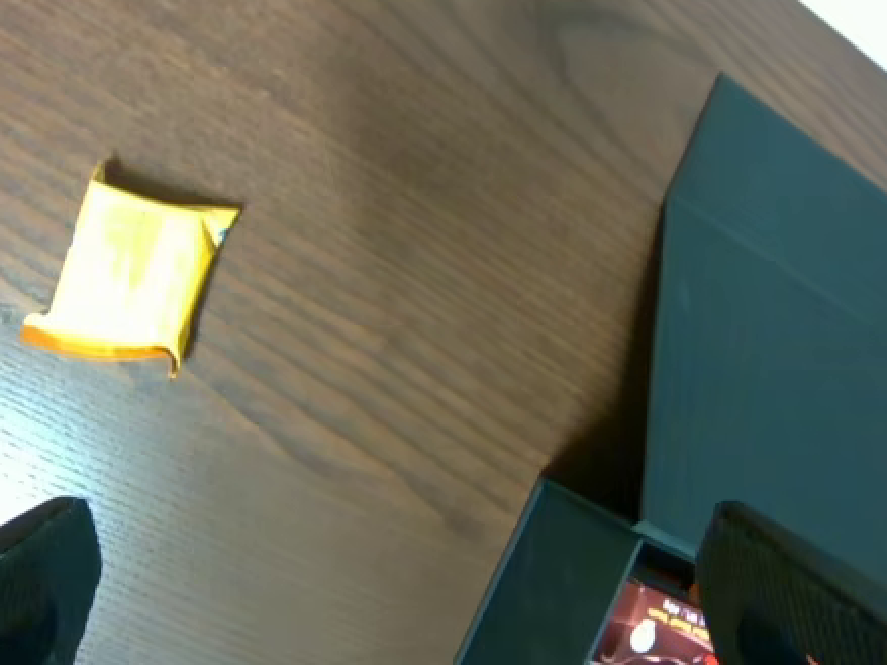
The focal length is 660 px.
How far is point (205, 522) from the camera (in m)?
0.296
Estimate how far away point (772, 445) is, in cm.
31.0
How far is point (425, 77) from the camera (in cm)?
31.8
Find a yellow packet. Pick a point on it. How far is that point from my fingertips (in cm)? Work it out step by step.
Where the fingertips would meet: at (385, 534), depth ≈ 9.5 cm
Yellow packet: at (142, 249), depth ≈ 26.4 cm
Forward = object depth − fingertip depth = 26.4 − 9.5 = 16.9 cm
Right of the fingertips ≈ -10.0 cm
Down from the fingertips ≈ -5.5 cm
Total distance = √(forward² + right² + down²) = √(16.9² + (-10.0)² + (-5.5)²) = 20.4 cm
